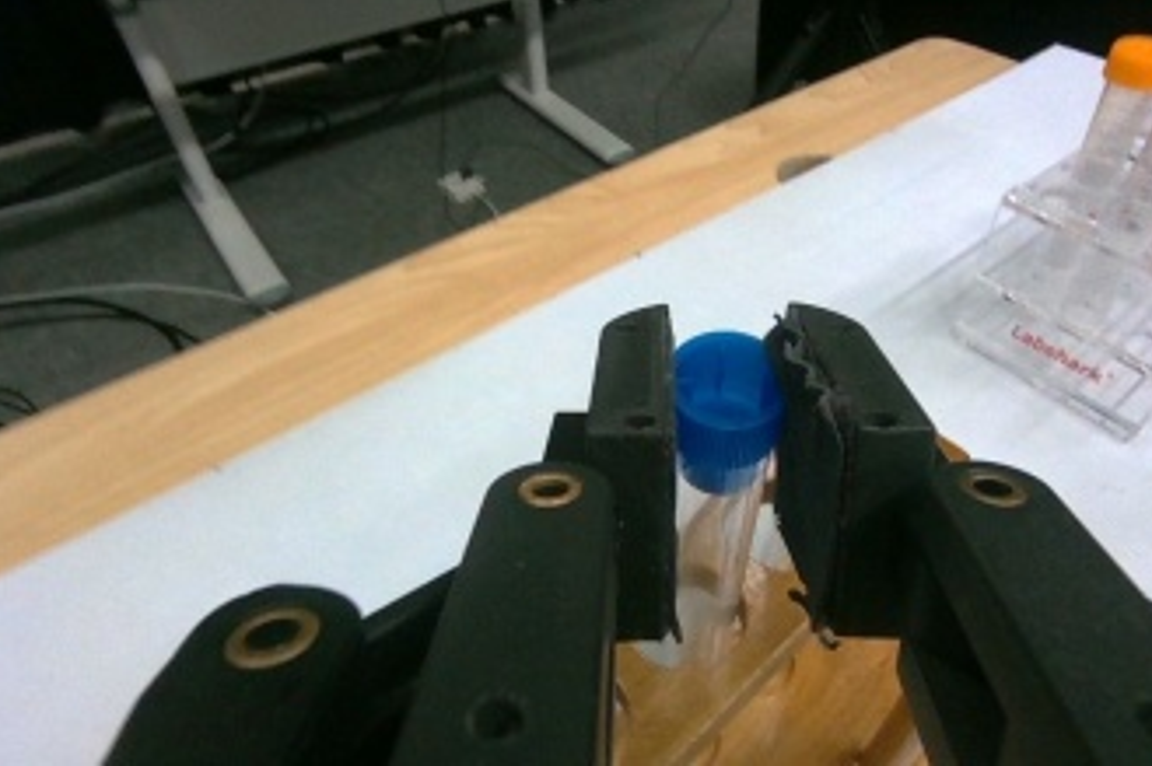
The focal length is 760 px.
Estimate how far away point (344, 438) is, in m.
0.287
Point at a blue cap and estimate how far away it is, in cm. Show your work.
Position in the image: (730, 403)
Opposite edges: (730, 334), (730, 491)
Size in pixels = 491 - 334 = 157 px
Actual size ≈ 2.1 cm
Depth = focal length · actual size / size in pixels = 760 · 2.1 / 157 = 10.2 cm
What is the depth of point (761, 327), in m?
0.334
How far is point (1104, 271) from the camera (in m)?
0.270
